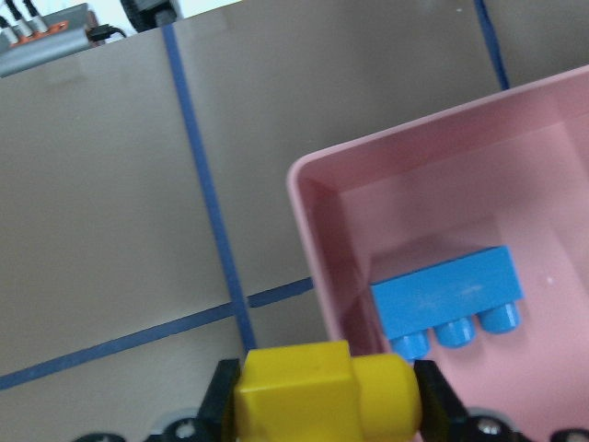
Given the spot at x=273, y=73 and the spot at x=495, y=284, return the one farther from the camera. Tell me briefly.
The spot at x=273, y=73 is deeper.
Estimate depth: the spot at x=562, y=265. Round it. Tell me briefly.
32cm.
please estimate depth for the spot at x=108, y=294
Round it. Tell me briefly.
Roughly 33cm.
